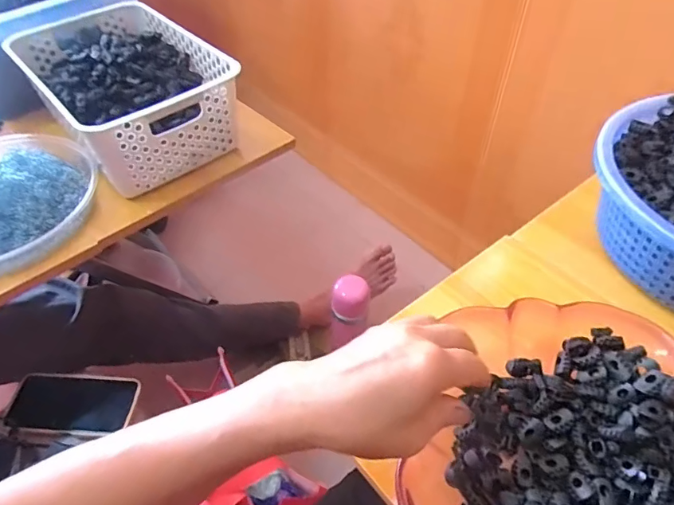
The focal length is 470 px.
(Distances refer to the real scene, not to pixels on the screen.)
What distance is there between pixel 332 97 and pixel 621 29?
0.62m

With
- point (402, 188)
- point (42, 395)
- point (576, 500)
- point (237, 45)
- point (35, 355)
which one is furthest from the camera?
point (237, 45)

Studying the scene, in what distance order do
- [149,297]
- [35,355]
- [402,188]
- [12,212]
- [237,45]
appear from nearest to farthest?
[12,212] → [35,355] → [149,297] → [402,188] → [237,45]

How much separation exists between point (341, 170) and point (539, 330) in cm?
91.5

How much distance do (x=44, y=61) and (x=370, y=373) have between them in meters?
0.66

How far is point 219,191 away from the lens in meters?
1.24

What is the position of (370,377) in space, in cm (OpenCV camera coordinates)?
(1.8, 6.7, 25.1)

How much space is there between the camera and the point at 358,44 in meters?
1.01

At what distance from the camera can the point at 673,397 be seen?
352mm

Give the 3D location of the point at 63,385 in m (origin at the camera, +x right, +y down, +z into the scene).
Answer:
(-0.366, 0.178, 0.611)

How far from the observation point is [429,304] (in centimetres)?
47.8

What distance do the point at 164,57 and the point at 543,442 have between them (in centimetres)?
62.9

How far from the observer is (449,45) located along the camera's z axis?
84.5cm

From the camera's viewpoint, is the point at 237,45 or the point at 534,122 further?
the point at 237,45

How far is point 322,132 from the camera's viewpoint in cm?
122.6

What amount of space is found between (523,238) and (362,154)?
0.71 metres

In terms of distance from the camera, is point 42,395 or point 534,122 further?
point 534,122

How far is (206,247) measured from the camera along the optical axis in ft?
4.17

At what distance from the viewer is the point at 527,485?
1.144 ft

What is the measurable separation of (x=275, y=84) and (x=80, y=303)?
0.79m

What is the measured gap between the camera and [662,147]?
1.616ft

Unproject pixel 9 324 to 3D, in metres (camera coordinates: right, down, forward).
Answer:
(-0.455, 0.100, 0.631)

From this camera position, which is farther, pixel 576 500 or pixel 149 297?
pixel 149 297
